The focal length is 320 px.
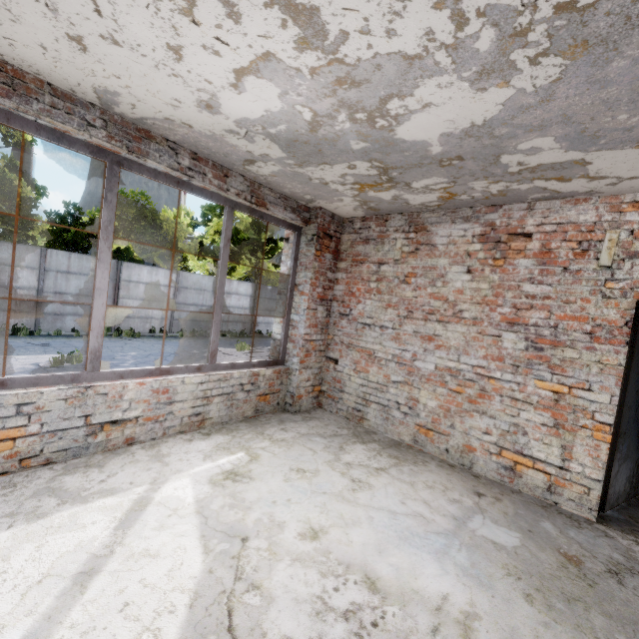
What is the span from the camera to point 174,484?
2.82m

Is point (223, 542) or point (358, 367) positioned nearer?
point (223, 542)

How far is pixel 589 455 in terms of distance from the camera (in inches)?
125

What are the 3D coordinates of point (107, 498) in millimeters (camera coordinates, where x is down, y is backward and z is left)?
(1422, -2535, 1684)

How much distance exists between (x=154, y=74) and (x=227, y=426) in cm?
368

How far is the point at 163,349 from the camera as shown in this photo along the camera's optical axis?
14117mm

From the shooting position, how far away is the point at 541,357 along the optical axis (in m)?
3.46

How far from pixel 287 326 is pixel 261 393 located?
110 cm

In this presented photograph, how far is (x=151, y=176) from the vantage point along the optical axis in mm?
3275

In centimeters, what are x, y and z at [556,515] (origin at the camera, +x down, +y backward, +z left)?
(193, -314, -233)

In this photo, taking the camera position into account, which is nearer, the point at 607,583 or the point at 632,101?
the point at 632,101

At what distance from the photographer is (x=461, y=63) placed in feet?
5.91

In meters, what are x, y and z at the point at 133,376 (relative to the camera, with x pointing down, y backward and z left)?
(0.61, -3.40, 1.98)

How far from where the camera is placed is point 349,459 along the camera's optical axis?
12.2ft

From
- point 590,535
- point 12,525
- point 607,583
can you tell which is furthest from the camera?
point 590,535

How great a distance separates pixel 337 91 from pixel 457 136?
3.37 ft

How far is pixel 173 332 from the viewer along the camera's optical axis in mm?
18547

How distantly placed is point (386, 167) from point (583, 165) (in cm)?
165

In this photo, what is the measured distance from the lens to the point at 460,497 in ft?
10.6

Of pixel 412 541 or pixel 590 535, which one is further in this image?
pixel 590 535

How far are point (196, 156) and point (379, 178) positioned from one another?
6.63ft

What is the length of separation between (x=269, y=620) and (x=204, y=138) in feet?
12.4

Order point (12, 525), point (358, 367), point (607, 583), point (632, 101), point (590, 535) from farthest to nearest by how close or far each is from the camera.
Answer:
point (358, 367) > point (590, 535) > point (607, 583) > point (12, 525) > point (632, 101)
